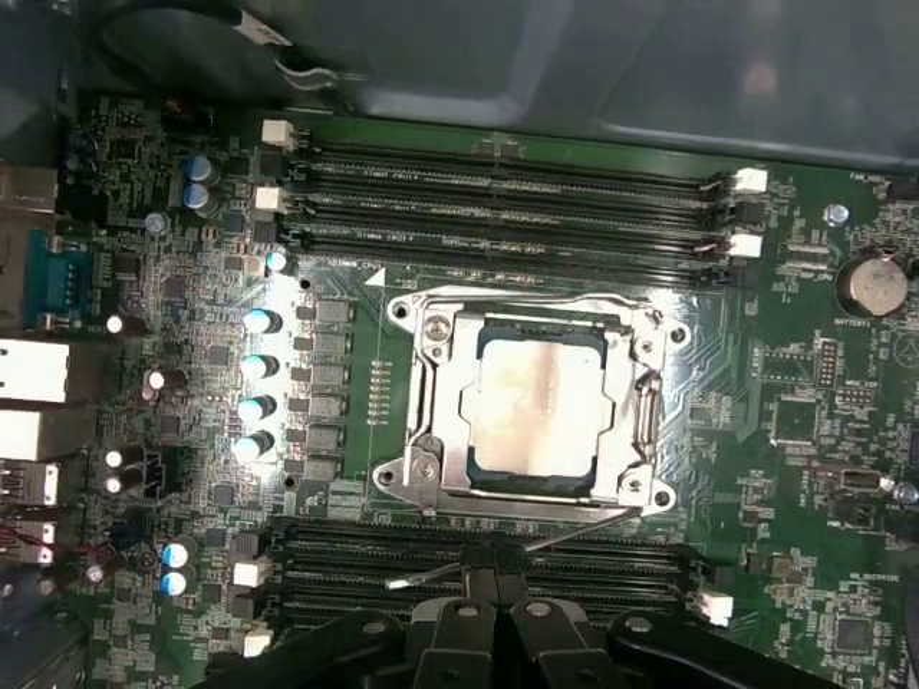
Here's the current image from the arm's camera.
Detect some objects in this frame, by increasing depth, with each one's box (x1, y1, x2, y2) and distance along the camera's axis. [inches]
1. black cylindrical capacitor: [106, 314, 148, 337], 7.0 in
2. black cylindrical capacitor: [85, 553, 128, 584], 7.0 in
3. blue cylindrical capacitor: [182, 155, 220, 187], 7.1 in
4. black cylindrical capacitor: [105, 465, 145, 495], 7.1 in
5. blue cylindrical capacitor: [182, 184, 220, 217], 7.1 in
6. black cylindrical capacitor: [146, 369, 188, 390], 7.1 in
7. black cylindrical capacitor: [37, 564, 80, 596], 7.1 in
8. green motherboard: [57, 96, 919, 688], 7.2 in
9. blue cylindrical capacitor: [243, 309, 283, 334], 7.2 in
10. black cylindrical capacitor: [105, 444, 146, 469], 7.2 in
11. silver CPU processor: [373, 287, 691, 521], 7.4 in
12. black RAM slot: [304, 210, 722, 264], 7.4 in
13. black RAM slot: [319, 144, 709, 200], 7.4 in
14. black RAM slot: [306, 237, 734, 287], 7.5 in
15. black RAM slot: [307, 162, 711, 214], 7.6 in
16. black RAM slot: [307, 189, 705, 237], 7.6 in

